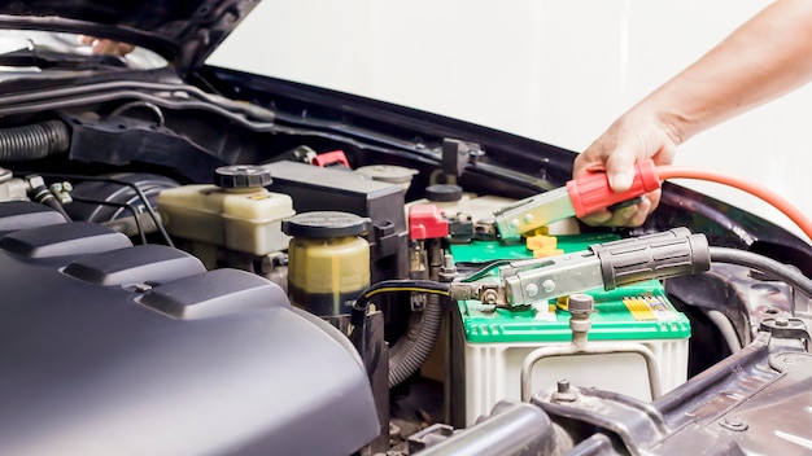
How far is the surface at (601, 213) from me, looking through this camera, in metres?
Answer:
1.140 m
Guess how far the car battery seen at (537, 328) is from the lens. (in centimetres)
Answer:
91.8 cm
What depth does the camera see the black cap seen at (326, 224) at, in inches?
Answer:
37.8 in
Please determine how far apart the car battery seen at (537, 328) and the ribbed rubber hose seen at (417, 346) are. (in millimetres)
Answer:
159 mm
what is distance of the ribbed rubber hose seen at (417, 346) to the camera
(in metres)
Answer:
1.047 m
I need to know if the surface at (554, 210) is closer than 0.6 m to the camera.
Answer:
no
